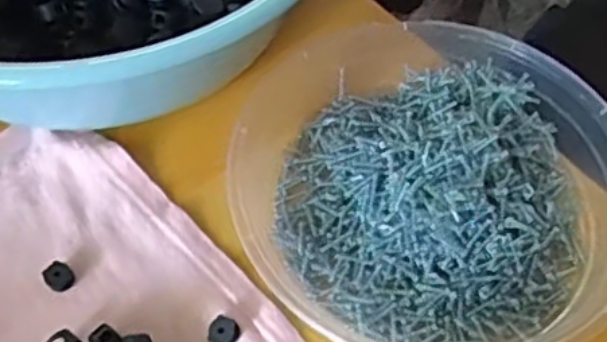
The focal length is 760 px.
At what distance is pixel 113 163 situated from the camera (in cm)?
40.7

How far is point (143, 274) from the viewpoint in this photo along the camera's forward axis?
37.8 centimetres

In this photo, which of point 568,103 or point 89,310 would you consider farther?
point 568,103

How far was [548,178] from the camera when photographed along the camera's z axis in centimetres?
41.1

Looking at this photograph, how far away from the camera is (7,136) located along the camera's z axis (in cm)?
42.0

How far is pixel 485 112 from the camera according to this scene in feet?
1.363

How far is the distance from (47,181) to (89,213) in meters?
0.031

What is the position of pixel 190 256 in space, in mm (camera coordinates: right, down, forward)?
(-57, 43, 383)

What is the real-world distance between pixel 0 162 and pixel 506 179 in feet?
0.881

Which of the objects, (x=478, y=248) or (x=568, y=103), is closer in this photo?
(x=478, y=248)

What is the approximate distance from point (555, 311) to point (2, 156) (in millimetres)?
299

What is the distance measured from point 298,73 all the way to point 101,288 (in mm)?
153

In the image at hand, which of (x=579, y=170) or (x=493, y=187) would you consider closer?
(x=493, y=187)

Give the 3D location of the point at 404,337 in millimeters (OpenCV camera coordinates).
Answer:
(48, 79, 361)

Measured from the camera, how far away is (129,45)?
15.22 inches

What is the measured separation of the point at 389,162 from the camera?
384 mm

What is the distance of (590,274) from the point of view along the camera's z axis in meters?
0.376

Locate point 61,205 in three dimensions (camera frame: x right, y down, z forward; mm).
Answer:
(-127, 18, 399)

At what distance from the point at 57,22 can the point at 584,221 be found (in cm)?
29.7

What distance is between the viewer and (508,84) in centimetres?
42.7

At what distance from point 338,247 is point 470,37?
0.149 meters
